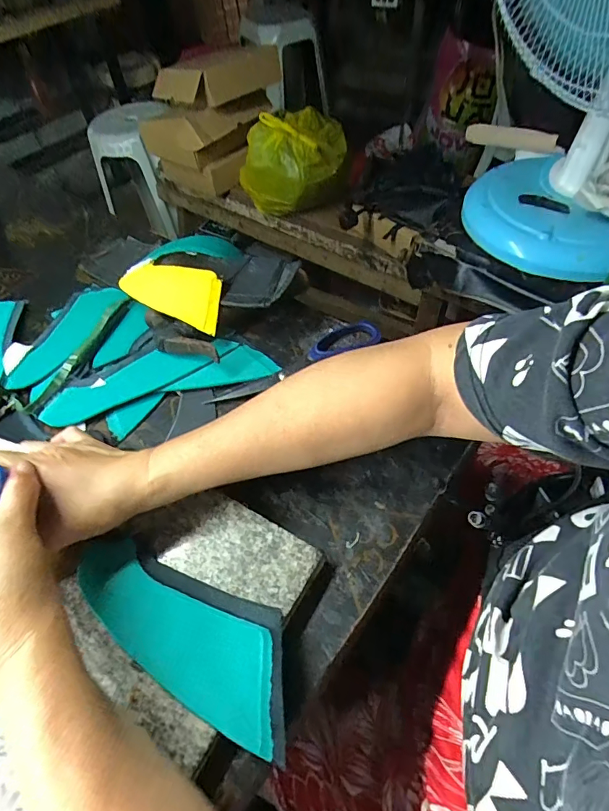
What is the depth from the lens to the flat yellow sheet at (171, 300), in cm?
49.9
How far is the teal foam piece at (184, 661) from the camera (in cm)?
30.0
